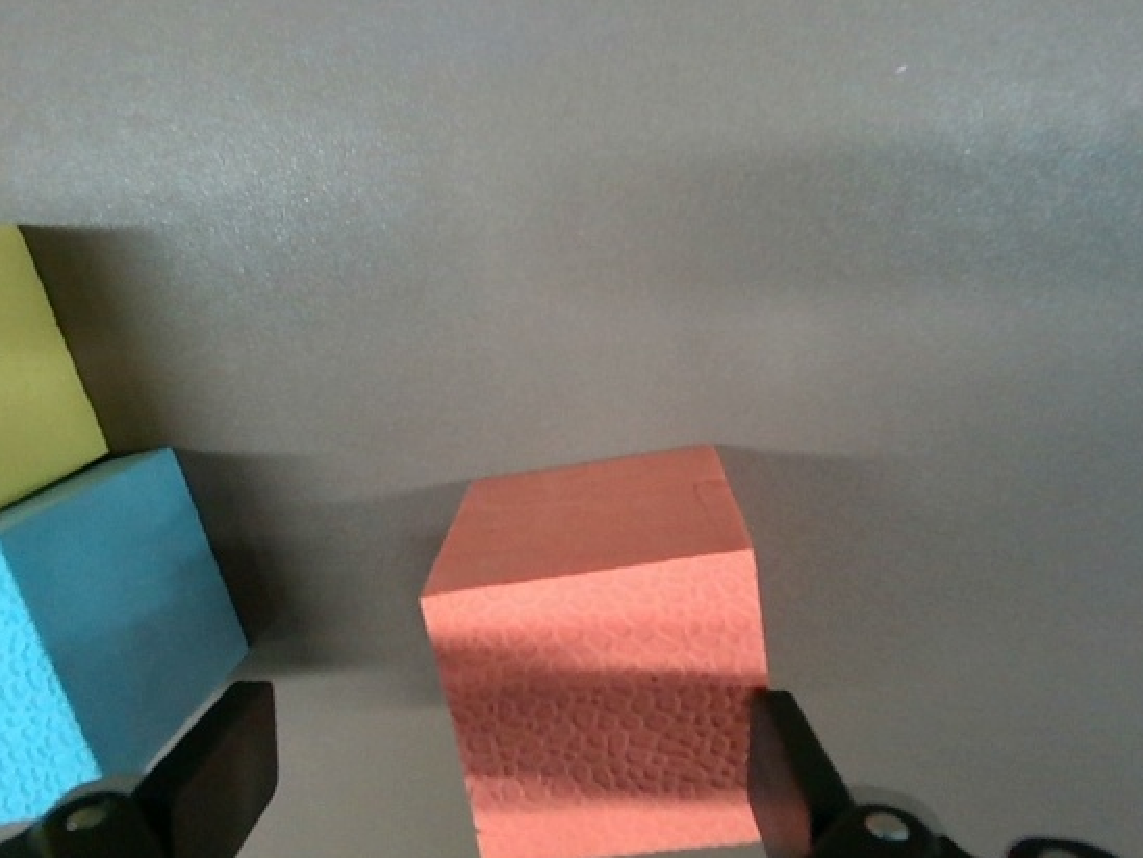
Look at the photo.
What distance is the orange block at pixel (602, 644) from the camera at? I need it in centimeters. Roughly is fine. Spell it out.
Fourteen centimetres.
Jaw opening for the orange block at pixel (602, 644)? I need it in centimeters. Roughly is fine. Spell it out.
Six centimetres.
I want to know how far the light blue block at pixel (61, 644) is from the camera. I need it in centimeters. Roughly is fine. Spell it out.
Sixteen centimetres.
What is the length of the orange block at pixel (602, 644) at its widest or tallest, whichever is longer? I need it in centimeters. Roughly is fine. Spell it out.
Eight centimetres.
